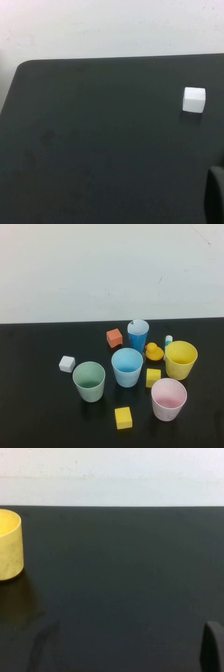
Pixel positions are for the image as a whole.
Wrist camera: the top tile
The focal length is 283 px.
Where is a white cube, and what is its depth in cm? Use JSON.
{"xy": [193, 99], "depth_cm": 46.0}
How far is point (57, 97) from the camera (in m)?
0.501
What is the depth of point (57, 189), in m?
0.351
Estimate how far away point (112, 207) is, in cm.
33.1
